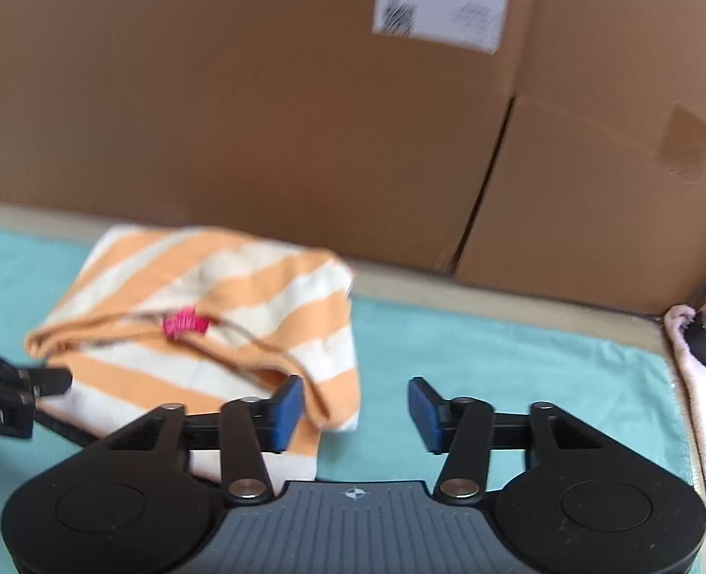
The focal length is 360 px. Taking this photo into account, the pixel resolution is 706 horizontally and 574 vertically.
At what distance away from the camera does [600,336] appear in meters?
0.29

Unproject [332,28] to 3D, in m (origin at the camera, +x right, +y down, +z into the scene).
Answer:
(-0.013, -0.149, 0.170)

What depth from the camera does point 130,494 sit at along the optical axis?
50mm

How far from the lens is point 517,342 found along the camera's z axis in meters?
0.27

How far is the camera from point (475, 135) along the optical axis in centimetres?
20.1

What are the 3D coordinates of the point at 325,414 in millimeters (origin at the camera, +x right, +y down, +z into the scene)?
(-12, 56, 152)

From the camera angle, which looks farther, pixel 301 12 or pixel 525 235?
pixel 525 235

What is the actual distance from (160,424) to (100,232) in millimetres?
333

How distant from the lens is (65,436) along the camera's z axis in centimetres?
15.7

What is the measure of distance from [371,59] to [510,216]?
14.0 centimetres

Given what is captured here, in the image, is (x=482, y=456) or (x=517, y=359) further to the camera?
(x=517, y=359)

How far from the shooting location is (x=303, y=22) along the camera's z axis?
0.552 feet

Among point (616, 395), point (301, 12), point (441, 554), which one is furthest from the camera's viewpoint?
point (616, 395)

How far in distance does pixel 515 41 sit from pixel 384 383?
0.23 m

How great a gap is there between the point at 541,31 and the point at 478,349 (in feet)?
0.74

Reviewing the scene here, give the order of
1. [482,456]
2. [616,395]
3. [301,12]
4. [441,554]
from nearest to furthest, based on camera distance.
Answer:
[441,554], [482,456], [301,12], [616,395]

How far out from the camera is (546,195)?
8.55 inches

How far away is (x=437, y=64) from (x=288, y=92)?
0.305 feet

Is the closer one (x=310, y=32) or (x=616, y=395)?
(x=310, y=32)

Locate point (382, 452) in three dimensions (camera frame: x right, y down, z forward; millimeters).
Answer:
(17, 97, 196)

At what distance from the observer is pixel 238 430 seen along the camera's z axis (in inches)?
2.96

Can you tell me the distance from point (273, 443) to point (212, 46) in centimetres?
23.0

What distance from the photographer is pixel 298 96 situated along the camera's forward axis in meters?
0.20
